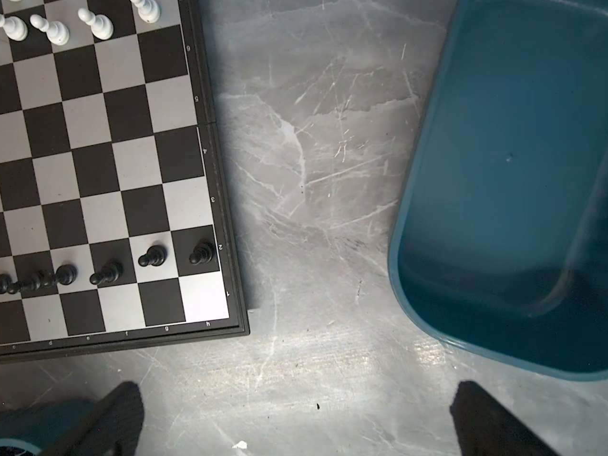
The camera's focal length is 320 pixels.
The way the white pawn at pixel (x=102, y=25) must go, vertically in the frame, to land at the teal plastic tray at pixel (x=594, y=101) is down.
To line up with the white pawn, the gripper should sidestep left.
On the horizontal axis of the image, the teal plastic tray at pixel (x=594, y=101) is positioned relative to the gripper on the right.
compared to the teal plastic tray at pixel (x=594, y=101), the board at pixel (x=41, y=153) is more to the left in this shot.
The answer for where the white pawn is vertically in the image relative to the board at pixel (x=41, y=153) is up.
